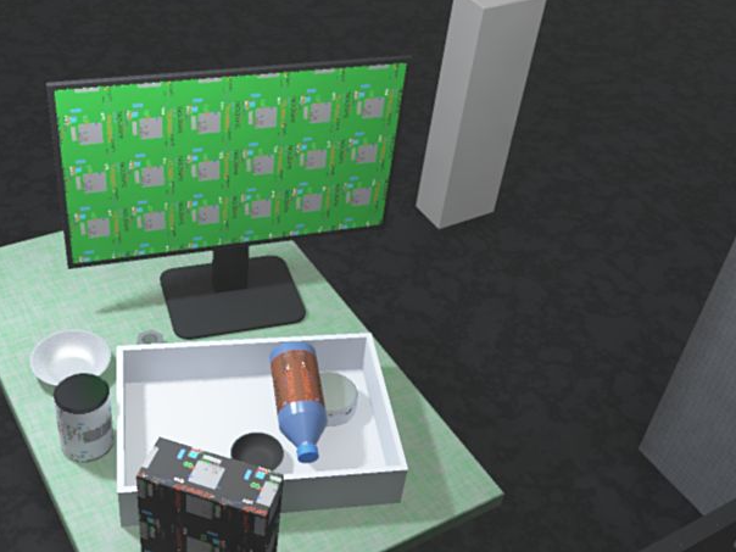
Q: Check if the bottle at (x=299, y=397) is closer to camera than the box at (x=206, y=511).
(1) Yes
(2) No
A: (2)
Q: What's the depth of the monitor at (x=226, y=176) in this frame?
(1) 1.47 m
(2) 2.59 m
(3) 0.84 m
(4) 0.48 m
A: (1)
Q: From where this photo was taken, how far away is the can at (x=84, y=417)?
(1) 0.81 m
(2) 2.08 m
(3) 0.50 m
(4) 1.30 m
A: (4)
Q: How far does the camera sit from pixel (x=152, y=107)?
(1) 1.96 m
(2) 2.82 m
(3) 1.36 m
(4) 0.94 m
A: (3)
